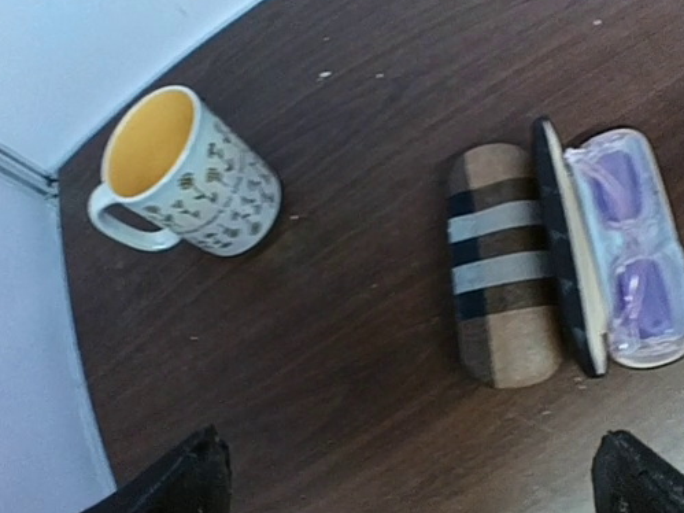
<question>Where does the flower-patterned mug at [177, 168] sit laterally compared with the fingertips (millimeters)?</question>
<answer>142 millimeters to the left</answer>
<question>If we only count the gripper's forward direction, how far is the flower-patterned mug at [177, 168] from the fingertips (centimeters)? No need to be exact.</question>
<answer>18 centimeters</answer>
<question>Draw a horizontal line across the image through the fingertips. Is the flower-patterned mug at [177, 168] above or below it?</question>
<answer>above</answer>
